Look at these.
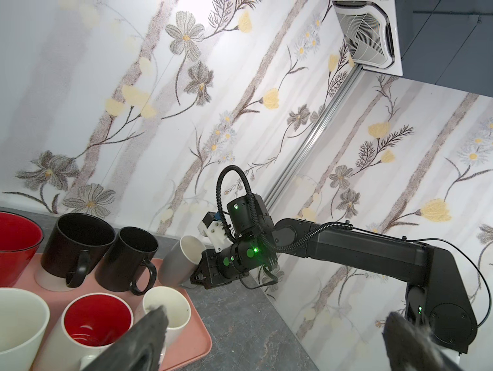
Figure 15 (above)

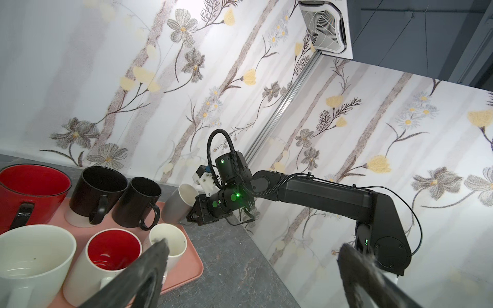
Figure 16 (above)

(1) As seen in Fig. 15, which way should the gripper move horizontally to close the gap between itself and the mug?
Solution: left
